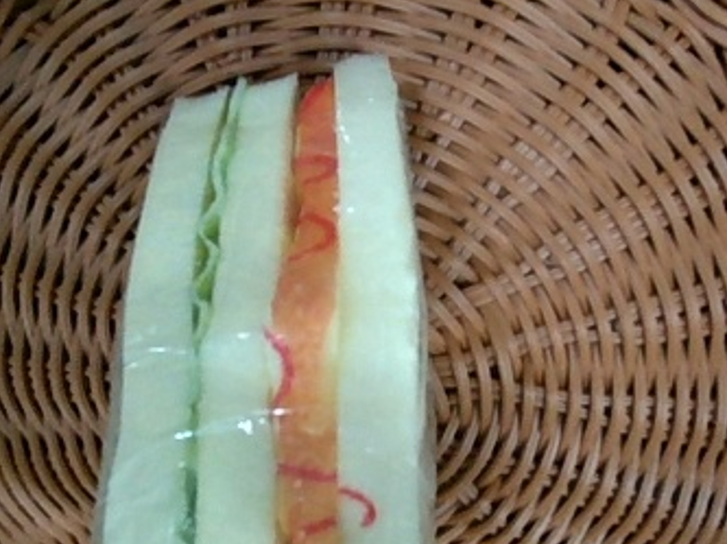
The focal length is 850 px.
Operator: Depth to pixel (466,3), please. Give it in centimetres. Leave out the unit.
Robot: 17.9
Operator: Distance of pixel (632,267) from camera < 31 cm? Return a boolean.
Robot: true
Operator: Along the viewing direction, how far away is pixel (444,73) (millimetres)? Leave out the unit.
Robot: 183
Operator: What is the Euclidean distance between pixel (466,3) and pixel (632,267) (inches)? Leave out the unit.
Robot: 2.7
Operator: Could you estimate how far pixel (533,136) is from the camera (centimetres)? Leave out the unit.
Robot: 18.2
